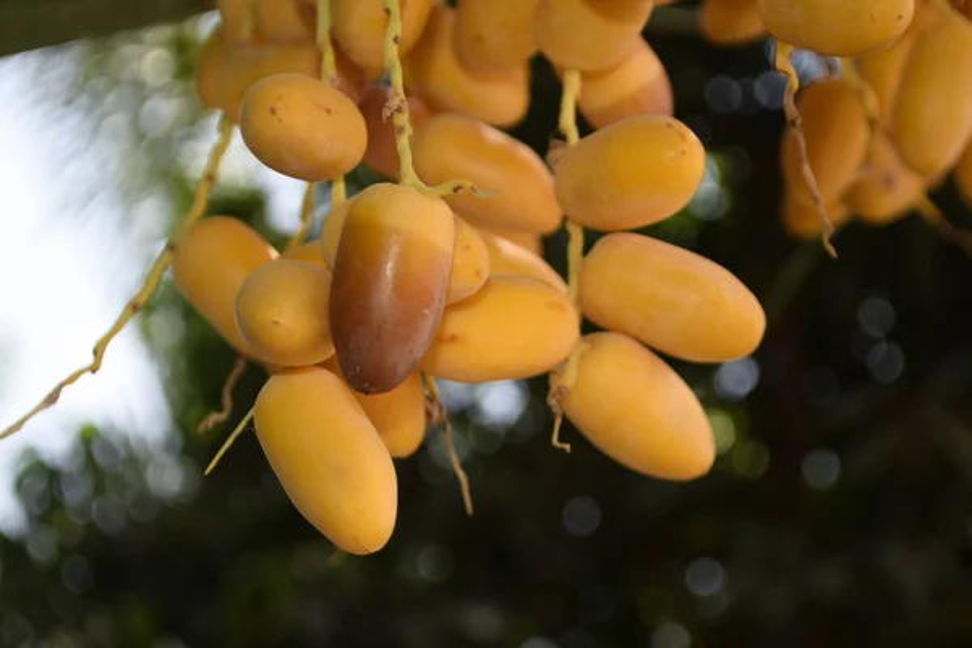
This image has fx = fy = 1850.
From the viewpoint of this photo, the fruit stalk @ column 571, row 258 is 0.369 m away.
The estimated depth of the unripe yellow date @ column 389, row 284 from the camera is 0.320 m.
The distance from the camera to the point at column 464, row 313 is 0.346 m.
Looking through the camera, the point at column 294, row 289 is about 0.328 m away.
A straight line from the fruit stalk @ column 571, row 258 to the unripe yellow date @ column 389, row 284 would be 0.060 m long.
